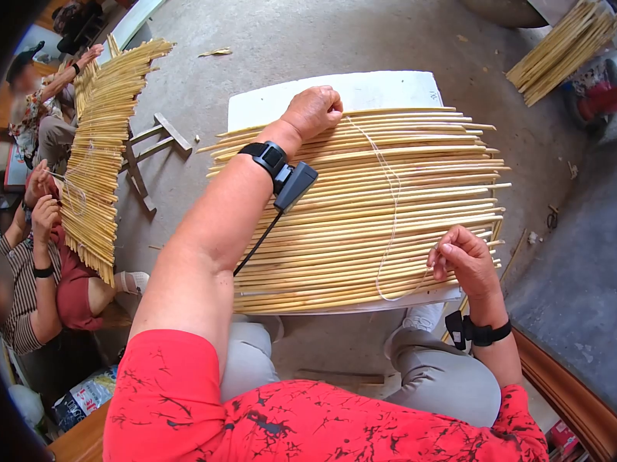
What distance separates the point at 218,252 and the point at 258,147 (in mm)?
134

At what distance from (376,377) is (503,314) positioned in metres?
0.528

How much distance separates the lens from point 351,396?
19.9 cm

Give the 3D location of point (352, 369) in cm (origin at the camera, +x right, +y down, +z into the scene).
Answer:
(12.8, 44.0, 64.9)

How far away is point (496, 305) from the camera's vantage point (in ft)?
0.818

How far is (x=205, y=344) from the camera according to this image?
0.551 ft

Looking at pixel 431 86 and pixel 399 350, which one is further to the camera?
pixel 399 350

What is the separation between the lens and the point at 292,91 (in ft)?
1.248

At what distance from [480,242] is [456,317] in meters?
0.144

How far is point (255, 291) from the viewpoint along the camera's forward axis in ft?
1.369

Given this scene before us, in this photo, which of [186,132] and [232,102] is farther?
[186,132]

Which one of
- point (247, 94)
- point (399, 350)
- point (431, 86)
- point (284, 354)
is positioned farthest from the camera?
point (284, 354)

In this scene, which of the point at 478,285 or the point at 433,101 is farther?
the point at 433,101

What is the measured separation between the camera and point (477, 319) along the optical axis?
0.272 m

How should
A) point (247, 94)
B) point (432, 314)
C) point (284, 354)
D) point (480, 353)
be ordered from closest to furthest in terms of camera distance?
point (480, 353)
point (247, 94)
point (432, 314)
point (284, 354)

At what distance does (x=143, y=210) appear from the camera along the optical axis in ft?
2.323

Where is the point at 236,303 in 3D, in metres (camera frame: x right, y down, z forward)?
(-0.139, 0.137, 0.425)

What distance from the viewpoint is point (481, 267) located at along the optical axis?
0.251 metres

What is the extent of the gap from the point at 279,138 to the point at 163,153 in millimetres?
677

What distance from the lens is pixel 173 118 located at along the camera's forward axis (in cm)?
70.7

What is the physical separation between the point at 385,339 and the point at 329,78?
0.677m

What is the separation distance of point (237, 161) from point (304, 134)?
0.103 m

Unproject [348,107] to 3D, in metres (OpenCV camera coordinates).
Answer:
(0.065, -0.214, 0.368)
